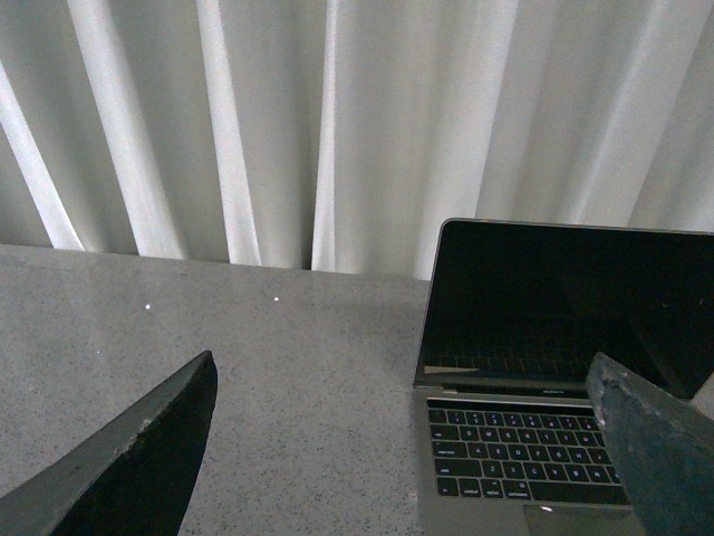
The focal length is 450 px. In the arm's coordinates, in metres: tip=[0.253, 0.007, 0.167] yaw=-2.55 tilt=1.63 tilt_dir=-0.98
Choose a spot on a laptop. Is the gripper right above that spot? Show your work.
Laptop: pixel (502, 455)
Where the gripper would land: below the image
Offset right in the image ≈ 0.133 m
Offset up in the image ≈ 0.209 m
Image right, in the arm's axes = (cos(yaw), sin(yaw)) = (cos(-2.55), sin(-2.55)) = (-0.830, -0.558)
Image up, in the arm's axes = (-sin(yaw), cos(yaw)) = (0.558, -0.830)
Move = offset right · image right + offset up · image up = 0.133 · (-0.830, -0.558) + 0.209 · (0.558, -0.830) = (0.006, -0.248) m
Target = tip + move = (0.253, 0.007) + (0.006, -0.248) = (0.259, -0.241) m
Length of the move = √(0.006² + (-0.248)²) = 0.248 m
Lined up (within 0.02 m)? 0.248 ≥ 0.02, so no
